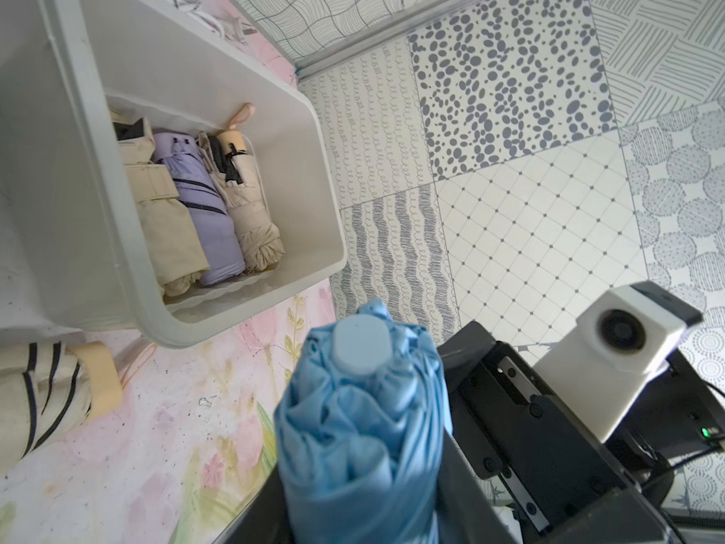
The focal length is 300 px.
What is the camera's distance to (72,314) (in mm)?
221

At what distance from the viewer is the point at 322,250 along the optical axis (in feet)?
1.449

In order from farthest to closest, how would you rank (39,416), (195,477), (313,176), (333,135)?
(333,135) → (313,176) → (195,477) → (39,416)

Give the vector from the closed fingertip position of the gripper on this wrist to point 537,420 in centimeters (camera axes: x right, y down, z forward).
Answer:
(10.2, 3.4, 8.4)

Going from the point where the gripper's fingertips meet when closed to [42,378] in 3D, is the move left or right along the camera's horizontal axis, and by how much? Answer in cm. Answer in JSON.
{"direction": "left", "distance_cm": 21.6}

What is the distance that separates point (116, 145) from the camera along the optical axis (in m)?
0.165

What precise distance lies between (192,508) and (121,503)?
0.077m

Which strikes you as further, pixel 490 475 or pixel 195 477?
pixel 195 477

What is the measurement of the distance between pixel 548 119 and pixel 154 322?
69.9 centimetres

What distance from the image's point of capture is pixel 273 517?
6.2 centimetres

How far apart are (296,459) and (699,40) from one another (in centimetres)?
83.2

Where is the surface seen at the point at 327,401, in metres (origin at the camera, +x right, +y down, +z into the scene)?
(-0.008, 0.028, 0.070)

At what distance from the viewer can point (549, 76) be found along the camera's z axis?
0.578 metres

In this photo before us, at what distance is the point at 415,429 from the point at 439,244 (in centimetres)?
63.3

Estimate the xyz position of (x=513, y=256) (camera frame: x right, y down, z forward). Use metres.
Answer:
(0.309, -0.031, 0.618)

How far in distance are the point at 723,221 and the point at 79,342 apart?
88.4 cm

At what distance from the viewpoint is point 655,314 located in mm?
141

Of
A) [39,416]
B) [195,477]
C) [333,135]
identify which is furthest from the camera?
[333,135]

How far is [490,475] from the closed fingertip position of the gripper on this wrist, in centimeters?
14.3

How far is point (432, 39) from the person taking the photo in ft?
2.154

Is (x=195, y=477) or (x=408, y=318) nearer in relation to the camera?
(x=195, y=477)

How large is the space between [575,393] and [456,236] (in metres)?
0.502

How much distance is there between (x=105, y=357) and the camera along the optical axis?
25.1 cm

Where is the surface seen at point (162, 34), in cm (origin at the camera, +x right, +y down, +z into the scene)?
(-14.0, -15.6, 21.3)

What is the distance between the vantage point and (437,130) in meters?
0.661

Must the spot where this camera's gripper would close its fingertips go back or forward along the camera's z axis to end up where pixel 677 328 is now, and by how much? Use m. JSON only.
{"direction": "forward", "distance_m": 0.040}

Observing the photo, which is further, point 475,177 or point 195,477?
point 475,177
